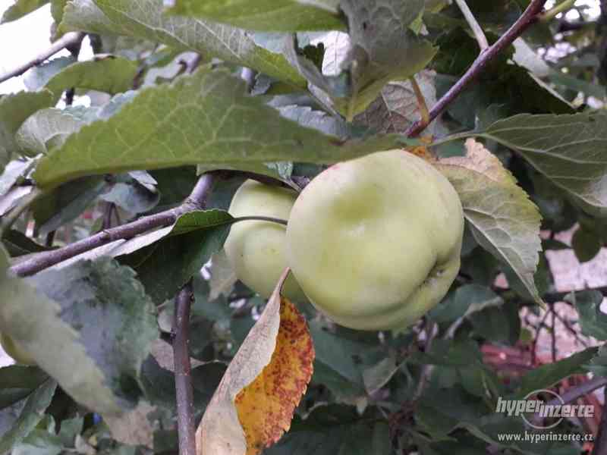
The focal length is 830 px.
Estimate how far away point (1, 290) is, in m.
0.25
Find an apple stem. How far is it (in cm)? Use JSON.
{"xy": [260, 219], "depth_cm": 36.2}
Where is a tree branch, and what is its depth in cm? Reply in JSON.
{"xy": [120, 230], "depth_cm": 31.7}
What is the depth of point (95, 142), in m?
0.26
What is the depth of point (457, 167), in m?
0.35
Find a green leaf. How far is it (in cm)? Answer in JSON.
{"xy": [195, 132], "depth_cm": 25.6}
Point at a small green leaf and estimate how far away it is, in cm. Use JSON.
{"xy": [497, 211], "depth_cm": 34.2}
